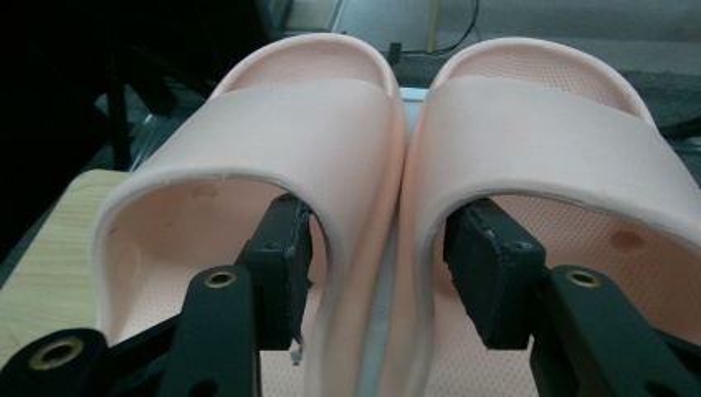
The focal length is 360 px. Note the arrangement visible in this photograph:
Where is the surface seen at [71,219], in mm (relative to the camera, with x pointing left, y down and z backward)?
(317, 23, -407)

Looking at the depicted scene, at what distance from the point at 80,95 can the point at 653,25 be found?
2197 mm

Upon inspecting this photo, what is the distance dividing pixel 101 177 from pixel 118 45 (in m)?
0.96

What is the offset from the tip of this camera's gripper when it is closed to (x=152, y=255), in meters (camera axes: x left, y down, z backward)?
(0.091, 0.015, -0.036)

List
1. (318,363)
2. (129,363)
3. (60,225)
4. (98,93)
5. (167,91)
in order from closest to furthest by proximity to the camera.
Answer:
(129,363) < (318,363) < (60,225) < (98,93) < (167,91)

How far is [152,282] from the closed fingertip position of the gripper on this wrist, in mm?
98

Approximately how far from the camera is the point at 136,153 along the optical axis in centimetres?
144.2

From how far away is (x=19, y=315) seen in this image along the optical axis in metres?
0.35

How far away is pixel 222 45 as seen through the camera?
1.29 metres

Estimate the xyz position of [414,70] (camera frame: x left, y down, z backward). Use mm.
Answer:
(-255, -503, -1397)

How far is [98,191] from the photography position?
427mm

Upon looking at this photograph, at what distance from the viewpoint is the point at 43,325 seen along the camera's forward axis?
34.2 centimetres

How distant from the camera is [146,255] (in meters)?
0.15

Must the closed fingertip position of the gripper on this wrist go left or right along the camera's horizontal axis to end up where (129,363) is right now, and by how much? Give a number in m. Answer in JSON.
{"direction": "left", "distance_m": 0.048}

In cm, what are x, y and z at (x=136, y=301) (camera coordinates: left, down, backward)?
(8.1, 3.9, -13.7)

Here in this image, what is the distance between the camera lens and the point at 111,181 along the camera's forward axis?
0.43 m

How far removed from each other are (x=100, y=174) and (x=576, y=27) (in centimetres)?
179.9

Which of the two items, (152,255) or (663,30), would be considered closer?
(152,255)

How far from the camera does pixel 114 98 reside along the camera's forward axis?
121.4 cm

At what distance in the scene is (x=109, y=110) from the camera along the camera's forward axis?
1226 millimetres

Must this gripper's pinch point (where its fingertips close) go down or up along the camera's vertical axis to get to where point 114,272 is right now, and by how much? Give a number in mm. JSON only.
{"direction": "down", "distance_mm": 19}

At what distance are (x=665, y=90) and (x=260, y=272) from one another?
1.76 metres

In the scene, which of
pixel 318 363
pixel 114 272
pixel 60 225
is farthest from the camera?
pixel 60 225

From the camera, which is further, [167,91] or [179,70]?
[167,91]

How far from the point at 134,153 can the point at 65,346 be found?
5.319 feet
